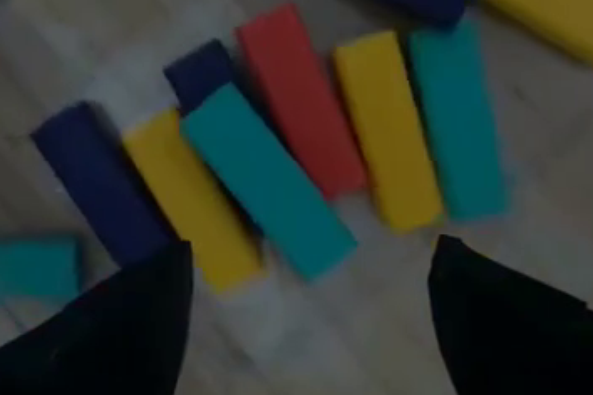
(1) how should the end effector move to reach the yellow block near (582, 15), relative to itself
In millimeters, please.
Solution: right by 108 mm, up by 39 mm, forward by 111 mm
